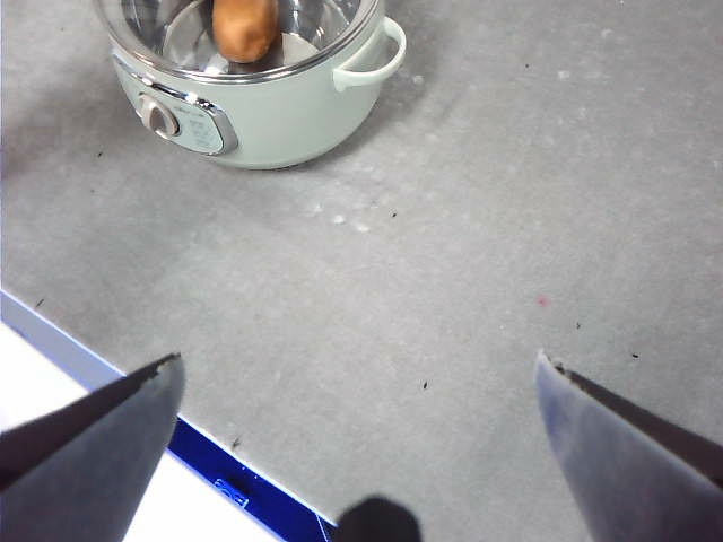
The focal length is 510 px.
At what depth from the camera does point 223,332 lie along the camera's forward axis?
0.450 m

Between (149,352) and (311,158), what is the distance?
0.751 feet

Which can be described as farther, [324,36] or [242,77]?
[324,36]

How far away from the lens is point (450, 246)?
0.485 m

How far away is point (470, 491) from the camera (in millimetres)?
405

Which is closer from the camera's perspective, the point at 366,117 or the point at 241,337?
the point at 241,337

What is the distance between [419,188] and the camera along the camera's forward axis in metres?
0.508

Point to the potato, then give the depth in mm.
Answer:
[245, 29], 442 mm

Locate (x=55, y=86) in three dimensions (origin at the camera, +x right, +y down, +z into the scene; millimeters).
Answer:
(-334, -195, 542)

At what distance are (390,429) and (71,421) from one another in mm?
355

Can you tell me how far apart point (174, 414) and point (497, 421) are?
1.165ft

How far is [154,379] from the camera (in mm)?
109

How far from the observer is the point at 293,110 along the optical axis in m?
0.422

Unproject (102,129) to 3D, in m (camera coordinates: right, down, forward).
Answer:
(-0.275, -0.144, 0.524)

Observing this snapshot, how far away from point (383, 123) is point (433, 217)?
0.393 ft

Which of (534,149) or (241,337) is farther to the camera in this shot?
(534,149)

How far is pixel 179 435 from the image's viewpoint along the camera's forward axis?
0.420 meters

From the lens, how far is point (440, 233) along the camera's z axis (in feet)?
1.608

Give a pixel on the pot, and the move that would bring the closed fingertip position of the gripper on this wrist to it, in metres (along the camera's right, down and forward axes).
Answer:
[284,114], offset (-0.071, -0.154, 0.288)
